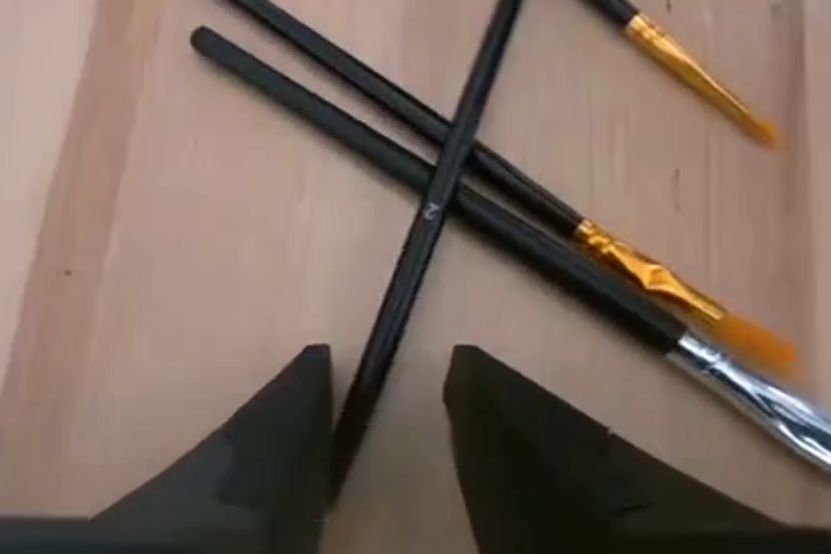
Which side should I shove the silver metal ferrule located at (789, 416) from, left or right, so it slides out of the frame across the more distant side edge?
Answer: right
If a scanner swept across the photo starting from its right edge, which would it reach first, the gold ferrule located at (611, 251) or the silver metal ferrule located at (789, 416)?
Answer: the silver metal ferrule
